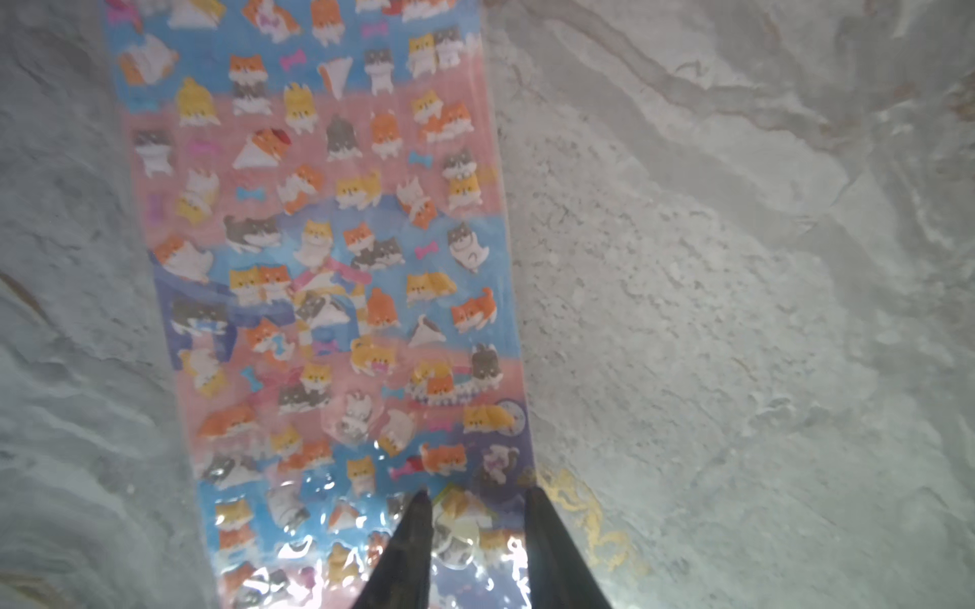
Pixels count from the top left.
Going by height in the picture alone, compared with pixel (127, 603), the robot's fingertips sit higher.
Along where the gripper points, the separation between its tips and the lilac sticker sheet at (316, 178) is 37mm.
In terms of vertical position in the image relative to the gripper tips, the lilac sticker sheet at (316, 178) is further up.
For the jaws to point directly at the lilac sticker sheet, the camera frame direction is up.
